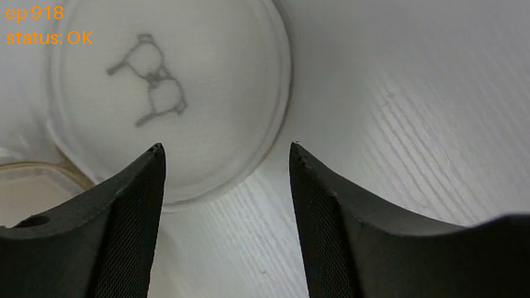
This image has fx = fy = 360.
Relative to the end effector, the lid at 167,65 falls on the left.
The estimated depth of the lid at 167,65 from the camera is 8.5 inches.
